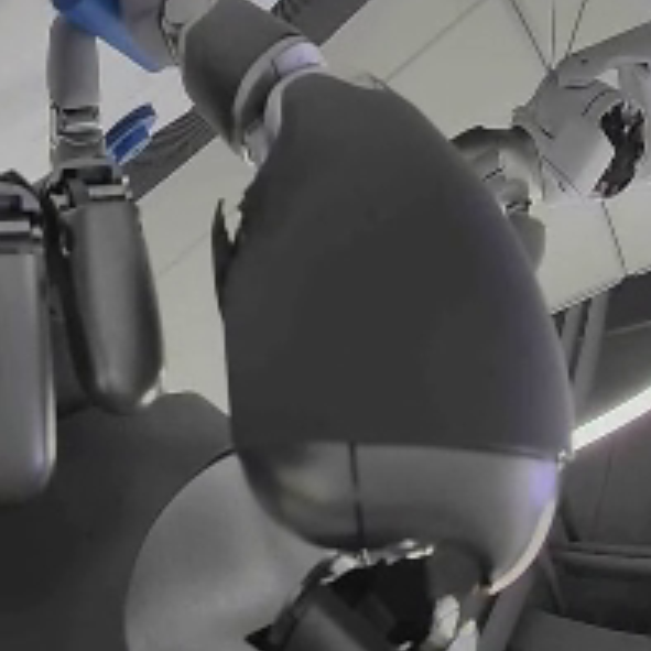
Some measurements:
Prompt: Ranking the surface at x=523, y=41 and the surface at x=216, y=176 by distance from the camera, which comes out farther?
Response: the surface at x=216, y=176

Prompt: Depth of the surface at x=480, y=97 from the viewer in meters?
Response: 1.36 meters

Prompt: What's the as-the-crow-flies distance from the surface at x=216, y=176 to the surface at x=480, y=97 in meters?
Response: 0.91 meters

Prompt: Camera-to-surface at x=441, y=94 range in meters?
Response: 1.41 meters

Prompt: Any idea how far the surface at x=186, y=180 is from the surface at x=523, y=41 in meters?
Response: 1.18 meters

